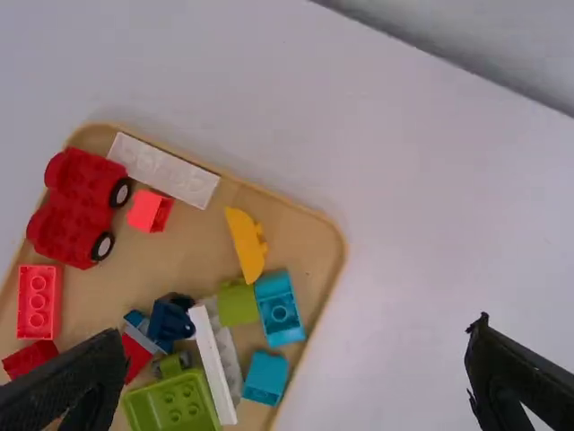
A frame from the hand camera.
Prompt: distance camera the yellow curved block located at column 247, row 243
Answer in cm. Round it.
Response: Its depth is about 29 cm.

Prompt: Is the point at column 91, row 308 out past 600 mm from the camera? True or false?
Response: false

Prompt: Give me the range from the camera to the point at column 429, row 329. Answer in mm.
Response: 321 mm from the camera.

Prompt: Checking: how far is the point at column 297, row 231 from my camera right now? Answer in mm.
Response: It's roughly 317 mm from the lens.

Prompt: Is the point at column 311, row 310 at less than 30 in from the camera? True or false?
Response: true

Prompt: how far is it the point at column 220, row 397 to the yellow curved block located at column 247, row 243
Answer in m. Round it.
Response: approx 0.12 m

